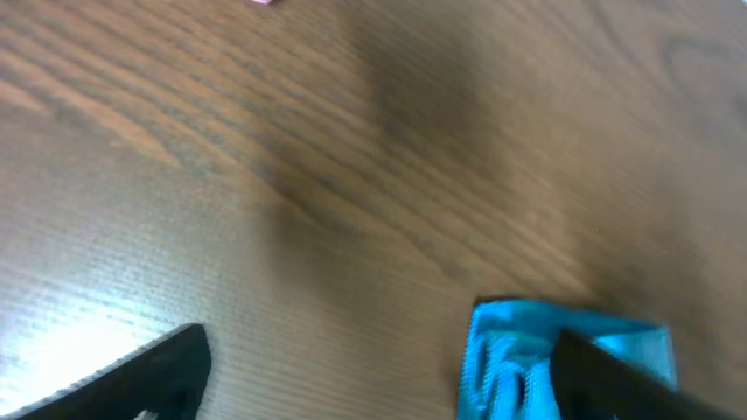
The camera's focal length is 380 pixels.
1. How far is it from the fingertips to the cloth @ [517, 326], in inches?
The fingertips are 7.1in from the cloth @ [517, 326].
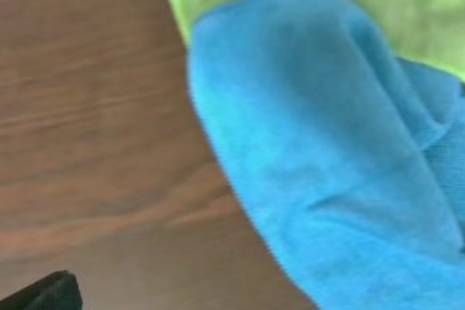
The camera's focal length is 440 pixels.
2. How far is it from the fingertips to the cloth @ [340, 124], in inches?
The fingertips are 7.6in from the cloth @ [340, 124].
